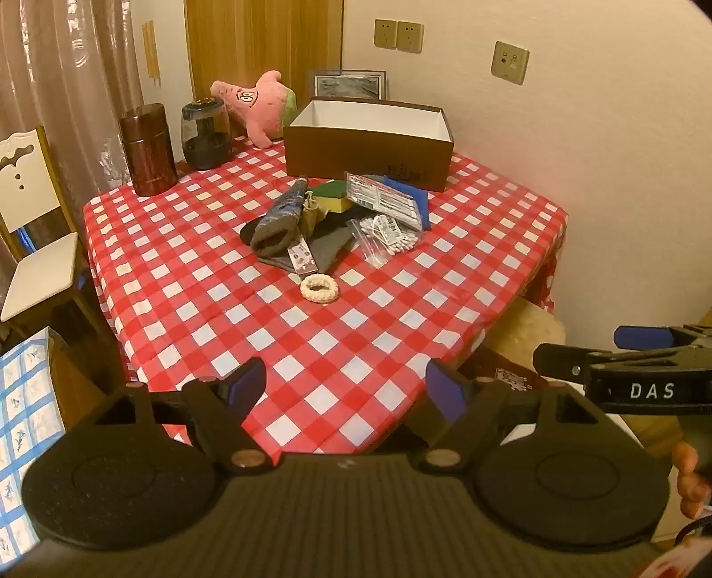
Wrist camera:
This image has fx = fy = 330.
Were the brown canister and the flat plastic packet seen at (x=384, y=200) swapped, would the camera then see the flat plastic packet seen at (x=384, y=200) to the left or right of the brown canister?
left
If the flat plastic packet seen at (x=384, y=200) tows the brown canister behind it, which way is the pair heading in the image, left or right?
right
